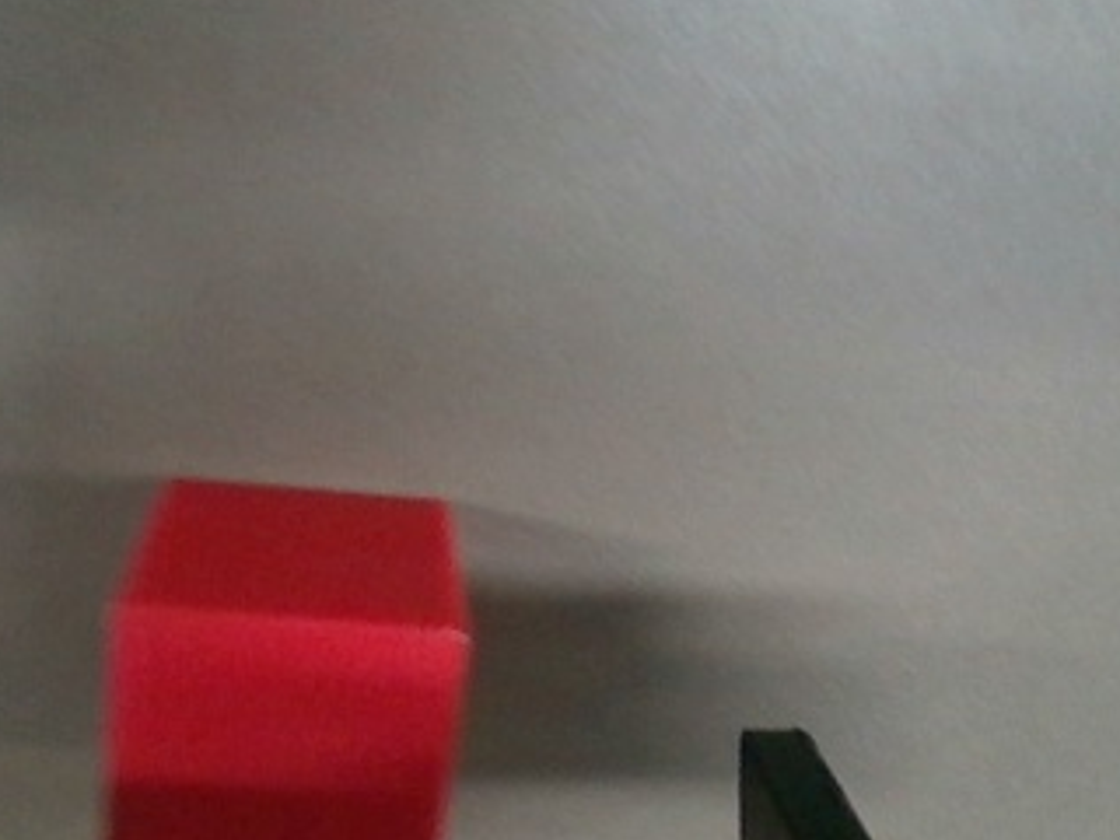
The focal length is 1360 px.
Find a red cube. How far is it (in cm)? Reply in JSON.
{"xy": [281, 698], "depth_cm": 12.8}
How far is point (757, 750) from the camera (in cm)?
14.0
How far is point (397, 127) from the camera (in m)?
0.148
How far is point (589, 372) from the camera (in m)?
0.155
